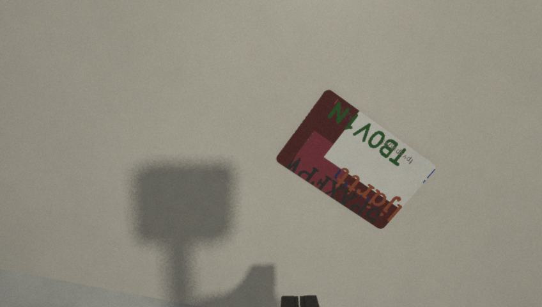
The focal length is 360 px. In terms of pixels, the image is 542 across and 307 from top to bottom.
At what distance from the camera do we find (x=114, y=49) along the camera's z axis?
0.206m

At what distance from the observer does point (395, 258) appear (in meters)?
0.247

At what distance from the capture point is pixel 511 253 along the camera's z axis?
246 mm

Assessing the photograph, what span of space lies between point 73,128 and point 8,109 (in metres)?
0.039

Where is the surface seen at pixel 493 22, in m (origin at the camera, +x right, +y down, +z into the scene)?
(0.123, -0.072, 0.201)

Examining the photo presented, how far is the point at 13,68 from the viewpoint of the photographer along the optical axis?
0.688ft

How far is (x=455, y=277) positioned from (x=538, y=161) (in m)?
0.093

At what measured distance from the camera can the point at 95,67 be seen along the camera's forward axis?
209 millimetres

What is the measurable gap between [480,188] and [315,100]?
121mm

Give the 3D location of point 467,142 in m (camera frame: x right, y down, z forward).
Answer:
(0.120, -0.006, 0.222)

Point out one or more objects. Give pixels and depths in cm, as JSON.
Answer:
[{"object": "card", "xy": [355, 160], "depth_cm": 22.5}]

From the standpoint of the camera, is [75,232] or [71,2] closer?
[71,2]

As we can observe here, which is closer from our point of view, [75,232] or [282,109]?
[282,109]

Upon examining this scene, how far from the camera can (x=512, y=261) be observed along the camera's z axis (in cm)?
24.7

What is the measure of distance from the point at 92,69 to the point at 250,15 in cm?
9.6

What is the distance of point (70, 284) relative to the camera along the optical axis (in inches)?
10.06

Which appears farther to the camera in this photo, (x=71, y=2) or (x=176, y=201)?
(x=176, y=201)

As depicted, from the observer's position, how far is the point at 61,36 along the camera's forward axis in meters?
0.204
